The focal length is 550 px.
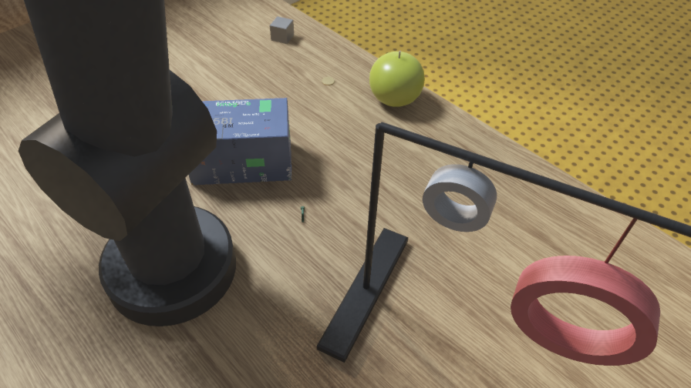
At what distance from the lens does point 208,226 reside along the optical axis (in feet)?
1.918

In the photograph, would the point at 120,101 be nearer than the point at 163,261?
Yes

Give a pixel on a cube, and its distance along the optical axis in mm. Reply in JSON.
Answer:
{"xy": [281, 30], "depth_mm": 853}

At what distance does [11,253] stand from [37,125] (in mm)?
212

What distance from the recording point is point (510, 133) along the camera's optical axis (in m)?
1.818

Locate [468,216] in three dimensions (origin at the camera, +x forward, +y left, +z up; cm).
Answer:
(40.6, -9.1, -1.7)

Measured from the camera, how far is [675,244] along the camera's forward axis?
624 millimetres

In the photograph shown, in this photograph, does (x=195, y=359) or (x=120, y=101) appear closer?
(x=120, y=101)

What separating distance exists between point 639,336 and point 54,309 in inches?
20.90

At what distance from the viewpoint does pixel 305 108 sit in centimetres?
76.7

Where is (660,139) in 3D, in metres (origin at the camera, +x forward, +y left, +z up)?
(1.811, -1.039, 0.179)

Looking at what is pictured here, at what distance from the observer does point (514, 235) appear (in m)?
0.628

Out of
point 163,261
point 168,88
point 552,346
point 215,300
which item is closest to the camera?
point 168,88

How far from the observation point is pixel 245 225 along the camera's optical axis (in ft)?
2.070

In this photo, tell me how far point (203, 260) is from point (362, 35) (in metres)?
1.779

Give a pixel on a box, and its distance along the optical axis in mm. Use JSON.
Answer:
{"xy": [247, 142], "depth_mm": 624}

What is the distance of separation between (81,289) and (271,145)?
0.252 m

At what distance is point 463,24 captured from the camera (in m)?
2.247

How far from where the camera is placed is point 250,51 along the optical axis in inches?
33.62
